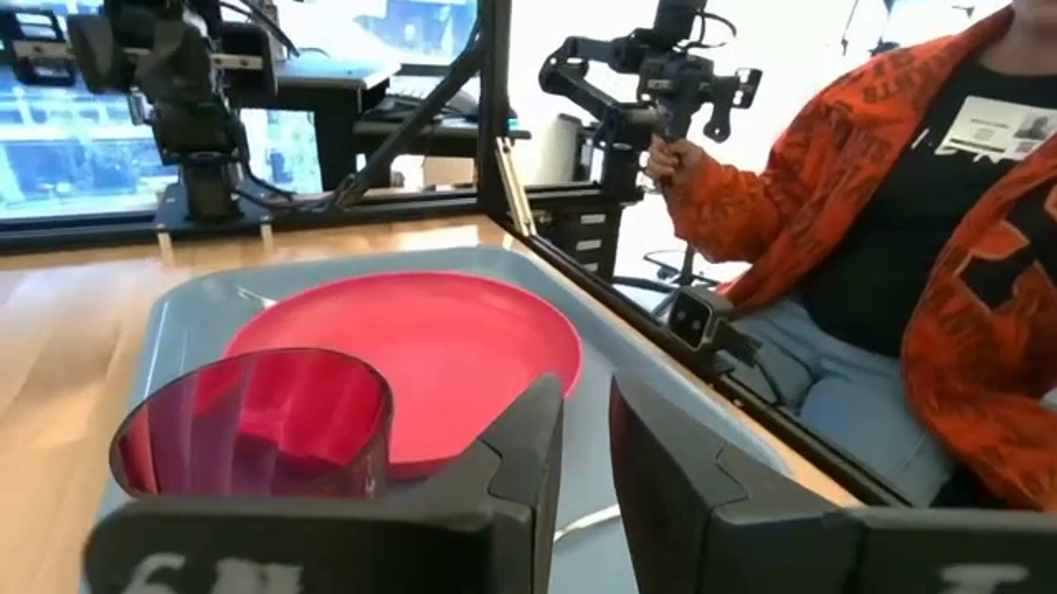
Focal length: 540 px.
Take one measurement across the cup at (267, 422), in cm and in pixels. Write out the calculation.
Real size ≈ 9.3 cm
Opposite edges: (126, 420), (391, 424)
Size in pixels = √((391 − 126)² + (424 − 420)²) = 265 px
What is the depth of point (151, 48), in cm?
44.8
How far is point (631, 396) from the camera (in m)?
0.090
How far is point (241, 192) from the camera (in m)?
0.708
